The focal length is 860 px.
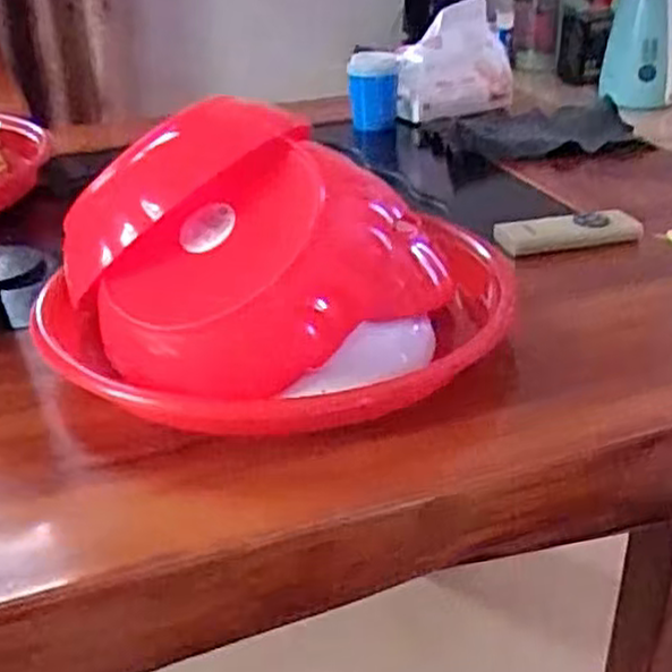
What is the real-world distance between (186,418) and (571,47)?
1392 mm

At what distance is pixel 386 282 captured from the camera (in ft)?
1.684

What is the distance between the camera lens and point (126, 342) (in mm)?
471

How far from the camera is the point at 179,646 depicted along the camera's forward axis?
0.392 meters

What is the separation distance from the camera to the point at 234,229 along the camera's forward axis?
1.525 ft

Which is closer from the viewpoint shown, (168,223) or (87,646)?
(87,646)

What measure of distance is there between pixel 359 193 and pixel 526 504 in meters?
0.201

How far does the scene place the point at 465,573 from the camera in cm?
149.2

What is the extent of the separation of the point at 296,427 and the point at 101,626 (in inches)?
5.06

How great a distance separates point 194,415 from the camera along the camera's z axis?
0.434m

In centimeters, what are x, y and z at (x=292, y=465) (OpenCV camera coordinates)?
(-2.2, 6.5, 43.1)

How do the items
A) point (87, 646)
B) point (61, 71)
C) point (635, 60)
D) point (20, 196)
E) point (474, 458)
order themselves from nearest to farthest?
1. point (87, 646)
2. point (474, 458)
3. point (20, 196)
4. point (635, 60)
5. point (61, 71)

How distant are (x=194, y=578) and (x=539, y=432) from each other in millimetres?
190

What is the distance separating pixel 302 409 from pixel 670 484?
204 mm

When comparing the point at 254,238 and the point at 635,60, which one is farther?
the point at 635,60

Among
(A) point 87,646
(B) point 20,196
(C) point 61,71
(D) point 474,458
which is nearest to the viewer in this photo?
(A) point 87,646

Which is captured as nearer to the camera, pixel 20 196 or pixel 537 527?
pixel 537 527

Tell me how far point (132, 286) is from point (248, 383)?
8.1 cm

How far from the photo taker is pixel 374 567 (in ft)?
1.354

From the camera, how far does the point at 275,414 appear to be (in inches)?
16.68

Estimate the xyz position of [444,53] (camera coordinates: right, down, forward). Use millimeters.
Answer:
(113, -292, 896)

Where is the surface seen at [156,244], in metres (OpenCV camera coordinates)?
(-0.097, -0.050, 0.469)

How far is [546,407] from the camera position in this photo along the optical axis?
0.462 metres
